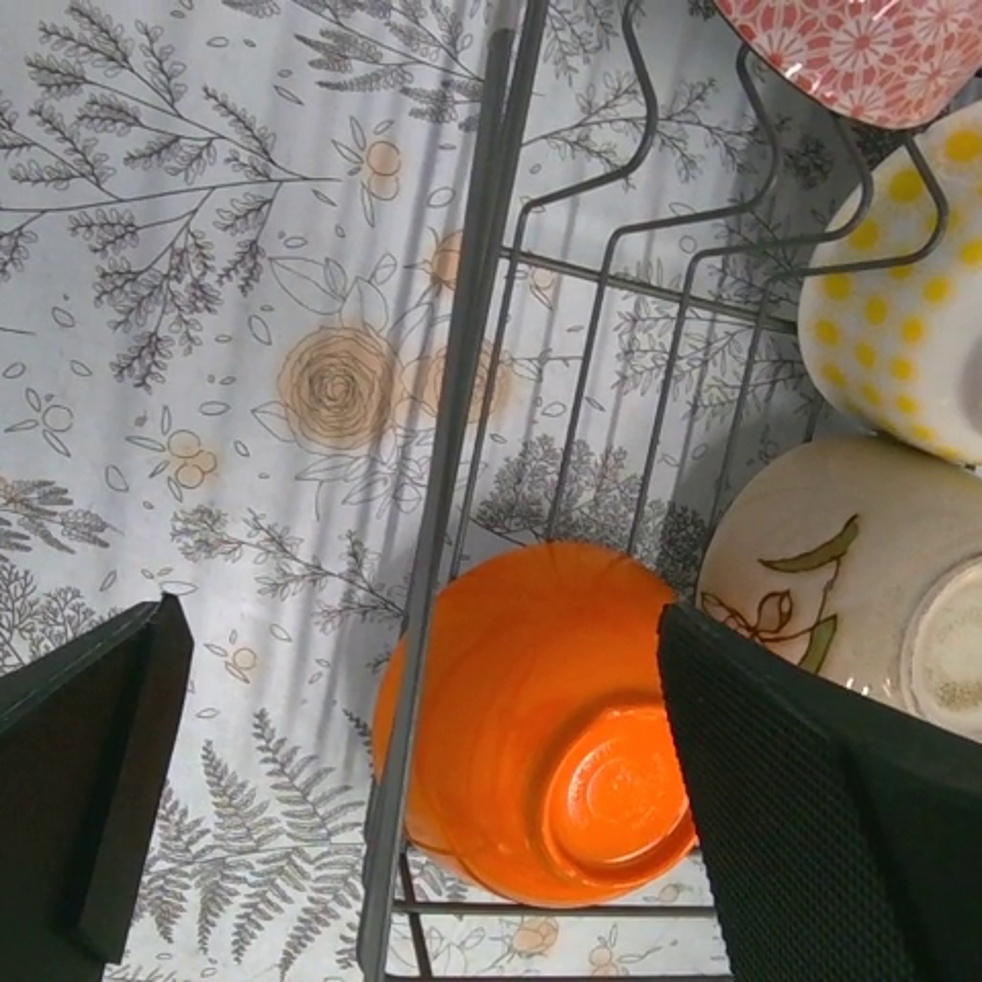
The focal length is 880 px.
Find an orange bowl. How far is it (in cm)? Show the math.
Pixel: (549, 809)
Edge pixels: (524, 549), (557, 906)
Size in the image = √((557 - 524)² + (906 - 549)²) = 359 px
Real size ≈ 10.4 cm
Depth = focal length × real size / size in the image = 880 × 10.4 / 359 = 25.5 cm
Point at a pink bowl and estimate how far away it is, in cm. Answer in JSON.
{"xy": [880, 56], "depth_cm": 21.8}
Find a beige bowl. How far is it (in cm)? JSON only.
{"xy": [874, 563], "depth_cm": 25.8}
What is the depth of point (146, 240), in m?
0.257
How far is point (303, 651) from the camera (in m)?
0.292
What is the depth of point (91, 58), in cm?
24.5
